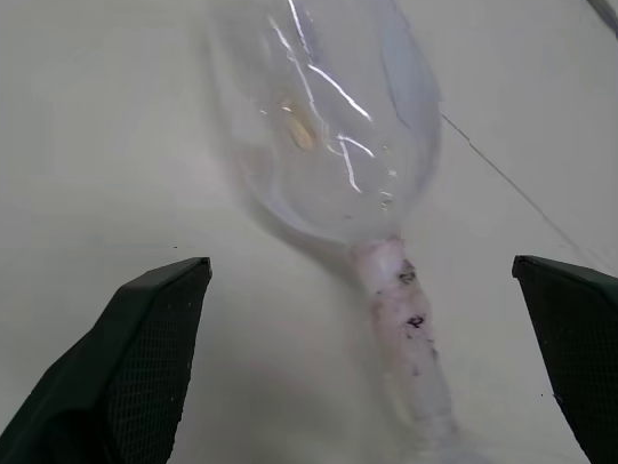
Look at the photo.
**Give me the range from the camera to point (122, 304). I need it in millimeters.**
72

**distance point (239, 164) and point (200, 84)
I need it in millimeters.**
36

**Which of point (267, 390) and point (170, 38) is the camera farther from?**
point (170, 38)

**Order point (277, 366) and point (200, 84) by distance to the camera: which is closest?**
point (277, 366)

